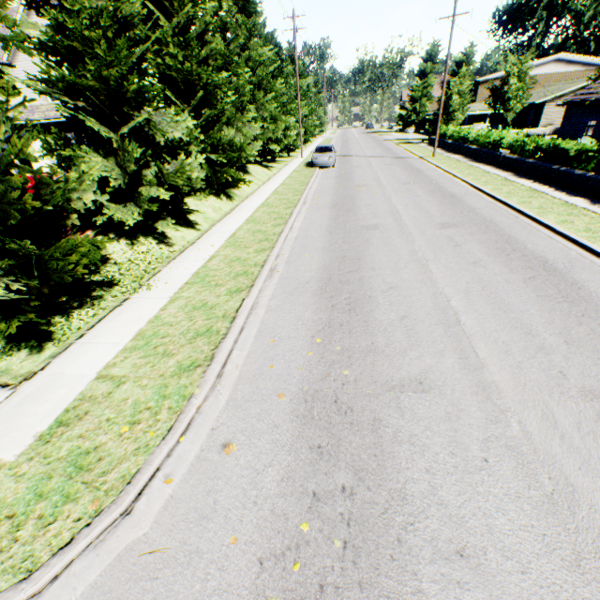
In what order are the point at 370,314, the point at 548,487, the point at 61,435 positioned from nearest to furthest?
the point at 548,487 < the point at 61,435 < the point at 370,314

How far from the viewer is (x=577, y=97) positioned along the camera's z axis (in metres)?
17.2

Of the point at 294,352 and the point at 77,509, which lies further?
the point at 294,352

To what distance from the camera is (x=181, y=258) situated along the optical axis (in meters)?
9.64

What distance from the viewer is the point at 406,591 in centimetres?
263

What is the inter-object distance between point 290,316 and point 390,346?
220 centimetres

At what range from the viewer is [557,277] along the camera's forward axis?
7.12 metres

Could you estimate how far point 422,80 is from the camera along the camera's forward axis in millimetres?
56156

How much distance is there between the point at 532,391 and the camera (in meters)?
4.38

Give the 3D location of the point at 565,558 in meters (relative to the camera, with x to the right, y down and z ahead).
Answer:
(2.44, 2.37, 2.75)

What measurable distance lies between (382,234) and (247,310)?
610cm

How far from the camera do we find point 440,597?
102 inches

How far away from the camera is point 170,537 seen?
311 centimetres

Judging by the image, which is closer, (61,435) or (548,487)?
(548,487)

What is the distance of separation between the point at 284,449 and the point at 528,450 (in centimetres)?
297

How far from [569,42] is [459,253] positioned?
9023cm

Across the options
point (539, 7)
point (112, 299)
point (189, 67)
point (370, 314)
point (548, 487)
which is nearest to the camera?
point (548, 487)

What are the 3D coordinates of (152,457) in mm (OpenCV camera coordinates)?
(-1866, 1996, 3791)

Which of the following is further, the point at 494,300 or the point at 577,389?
the point at 494,300

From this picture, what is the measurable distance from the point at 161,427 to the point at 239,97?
19837 mm

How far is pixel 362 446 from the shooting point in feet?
12.6

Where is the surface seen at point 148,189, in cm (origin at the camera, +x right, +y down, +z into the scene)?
(-462, -336, 916)

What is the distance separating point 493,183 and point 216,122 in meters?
14.3
